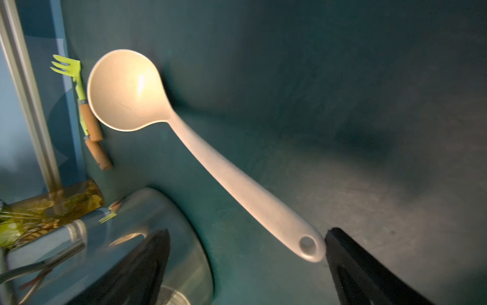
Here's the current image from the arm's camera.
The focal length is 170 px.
Where is the spoon seen at (237, 190) vertically relative to where my hand is pointing, in the wrist camera image? Move 0.7 centimetres up.
Quick check: fingertips to the spoon seen at (237, 190), along the approach axis, how far? The spoon seen at (237, 190) is 3.5 centimetres ahead.
Sideways distance, fingertips to the spoon seen at (237, 190)? About 0.4 centimetres left.
